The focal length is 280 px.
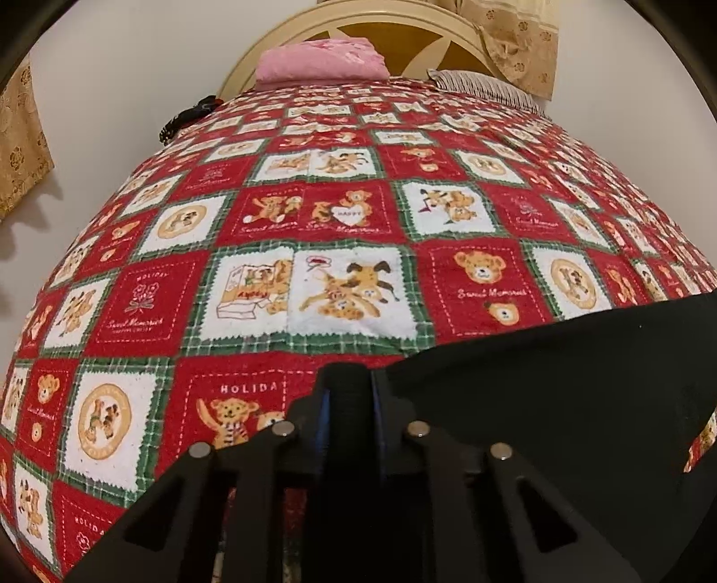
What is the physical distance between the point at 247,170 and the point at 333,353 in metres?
0.261

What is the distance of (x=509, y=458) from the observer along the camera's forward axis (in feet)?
0.190

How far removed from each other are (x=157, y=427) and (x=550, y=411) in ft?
0.659

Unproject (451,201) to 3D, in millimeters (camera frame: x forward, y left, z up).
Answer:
(226, -93, 96)

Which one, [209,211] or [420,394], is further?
[209,211]

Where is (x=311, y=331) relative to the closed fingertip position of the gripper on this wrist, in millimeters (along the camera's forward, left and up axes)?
(18, 21, 21)

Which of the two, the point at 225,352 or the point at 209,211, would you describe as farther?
the point at 209,211

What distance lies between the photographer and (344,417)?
107mm

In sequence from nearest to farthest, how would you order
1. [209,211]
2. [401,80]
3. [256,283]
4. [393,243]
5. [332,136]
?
[256,283] → [393,243] → [209,211] → [332,136] → [401,80]

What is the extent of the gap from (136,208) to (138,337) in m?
0.227

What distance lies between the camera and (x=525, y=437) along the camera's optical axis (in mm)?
95

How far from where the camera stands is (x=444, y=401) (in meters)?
0.111

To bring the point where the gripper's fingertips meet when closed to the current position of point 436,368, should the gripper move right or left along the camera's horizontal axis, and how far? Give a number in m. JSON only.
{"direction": "right", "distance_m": 0.040}

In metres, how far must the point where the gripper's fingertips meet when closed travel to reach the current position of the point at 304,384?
0.023

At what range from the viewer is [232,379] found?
0.131 m

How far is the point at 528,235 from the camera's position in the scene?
20.0 centimetres

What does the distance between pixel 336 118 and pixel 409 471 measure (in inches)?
22.14

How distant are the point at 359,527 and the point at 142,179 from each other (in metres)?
0.523

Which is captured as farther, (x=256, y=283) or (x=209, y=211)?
(x=209, y=211)

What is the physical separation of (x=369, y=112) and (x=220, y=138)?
0.312 m

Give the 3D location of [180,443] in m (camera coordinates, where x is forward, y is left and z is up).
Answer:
(0.106, 0.086, -0.069)

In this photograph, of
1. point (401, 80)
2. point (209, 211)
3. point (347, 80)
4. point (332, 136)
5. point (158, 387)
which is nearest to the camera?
point (158, 387)

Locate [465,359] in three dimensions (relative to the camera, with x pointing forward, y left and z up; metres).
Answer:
(0.122, -0.055, -0.026)

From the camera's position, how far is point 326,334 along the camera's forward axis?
148mm

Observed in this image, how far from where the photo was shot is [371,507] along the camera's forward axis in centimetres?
8.5

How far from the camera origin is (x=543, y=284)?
16.8cm

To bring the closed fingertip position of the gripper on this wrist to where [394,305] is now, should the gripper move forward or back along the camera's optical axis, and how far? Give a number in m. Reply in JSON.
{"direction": "forward", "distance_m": 0.029}
